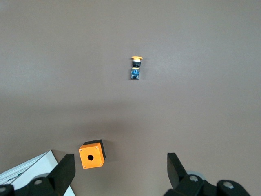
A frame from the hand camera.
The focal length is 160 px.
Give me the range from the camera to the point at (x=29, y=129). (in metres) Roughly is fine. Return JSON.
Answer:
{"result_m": 0.61}
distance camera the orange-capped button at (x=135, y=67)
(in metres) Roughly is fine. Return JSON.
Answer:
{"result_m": 0.54}
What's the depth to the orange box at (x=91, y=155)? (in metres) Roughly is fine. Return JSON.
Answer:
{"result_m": 0.57}
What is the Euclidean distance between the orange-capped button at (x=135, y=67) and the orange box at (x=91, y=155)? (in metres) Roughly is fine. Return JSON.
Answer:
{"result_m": 0.35}
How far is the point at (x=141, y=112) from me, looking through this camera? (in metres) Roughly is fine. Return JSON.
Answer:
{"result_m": 0.59}
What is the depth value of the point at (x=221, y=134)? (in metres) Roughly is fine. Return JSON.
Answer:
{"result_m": 0.59}
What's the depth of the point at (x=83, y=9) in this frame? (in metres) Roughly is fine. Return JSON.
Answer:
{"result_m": 0.56}
